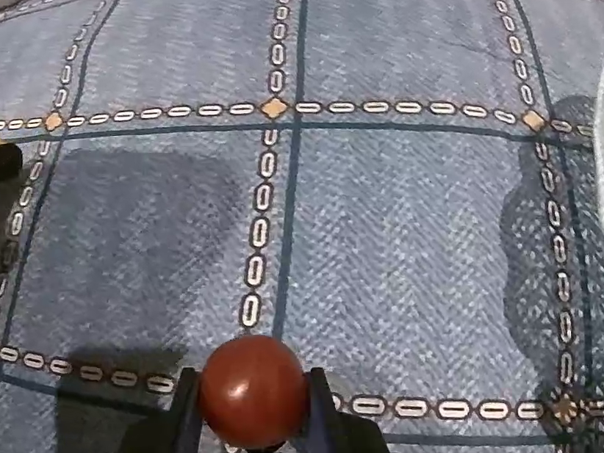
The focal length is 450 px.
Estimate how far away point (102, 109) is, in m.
0.23
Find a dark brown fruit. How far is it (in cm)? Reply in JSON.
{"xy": [251, 399], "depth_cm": 10.4}
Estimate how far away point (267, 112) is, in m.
0.20
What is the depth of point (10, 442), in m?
0.17
